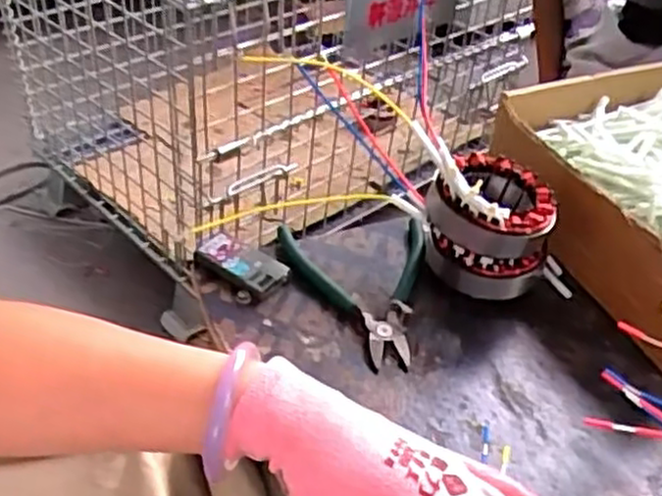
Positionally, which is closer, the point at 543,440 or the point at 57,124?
the point at 543,440

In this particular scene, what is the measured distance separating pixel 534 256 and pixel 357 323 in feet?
0.45

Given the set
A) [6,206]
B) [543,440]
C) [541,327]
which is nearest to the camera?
[543,440]

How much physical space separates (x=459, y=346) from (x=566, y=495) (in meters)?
0.12

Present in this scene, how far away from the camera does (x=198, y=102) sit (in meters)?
0.99

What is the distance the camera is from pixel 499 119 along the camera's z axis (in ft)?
1.93

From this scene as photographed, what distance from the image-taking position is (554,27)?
49.00 inches

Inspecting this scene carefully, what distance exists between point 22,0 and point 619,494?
1.25 metres

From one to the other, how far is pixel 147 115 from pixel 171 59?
5.54 inches

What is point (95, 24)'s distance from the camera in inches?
47.83

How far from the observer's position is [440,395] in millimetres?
490

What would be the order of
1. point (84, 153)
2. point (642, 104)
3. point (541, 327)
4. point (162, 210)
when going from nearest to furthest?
point (541, 327) < point (642, 104) < point (162, 210) < point (84, 153)

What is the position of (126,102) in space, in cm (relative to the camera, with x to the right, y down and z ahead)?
(-33.7, -23.9, 123.1)

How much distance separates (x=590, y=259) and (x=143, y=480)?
1.139 ft

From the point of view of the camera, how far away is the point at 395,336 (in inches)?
20.34

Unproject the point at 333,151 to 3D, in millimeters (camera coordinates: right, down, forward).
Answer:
(5, -168, 1313)

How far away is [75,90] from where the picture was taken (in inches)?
51.56

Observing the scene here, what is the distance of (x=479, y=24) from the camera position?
137.9cm

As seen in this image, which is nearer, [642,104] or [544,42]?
[642,104]

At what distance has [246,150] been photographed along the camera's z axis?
1064mm

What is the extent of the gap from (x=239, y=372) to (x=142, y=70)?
88.7 centimetres

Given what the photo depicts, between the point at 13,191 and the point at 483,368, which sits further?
the point at 13,191

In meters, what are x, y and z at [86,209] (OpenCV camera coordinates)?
(-0.486, -0.077, 1.490)
